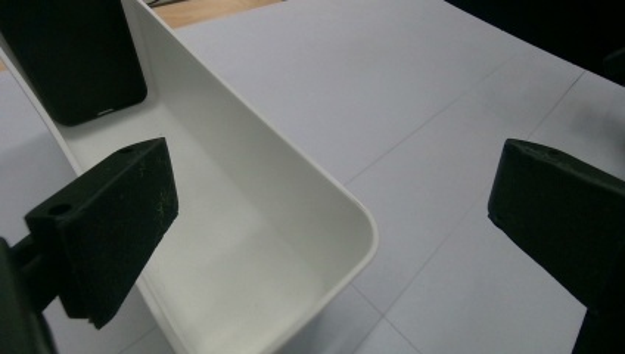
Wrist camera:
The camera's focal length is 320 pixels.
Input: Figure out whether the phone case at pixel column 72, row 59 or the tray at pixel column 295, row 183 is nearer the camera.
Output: the tray
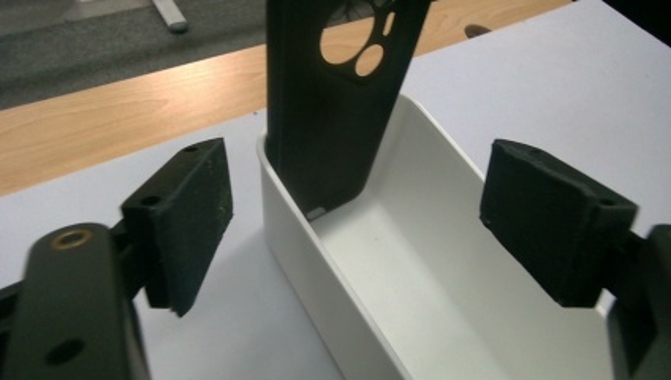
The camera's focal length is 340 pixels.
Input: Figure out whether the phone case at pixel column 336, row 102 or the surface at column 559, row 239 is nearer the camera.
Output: the surface at column 559, row 239
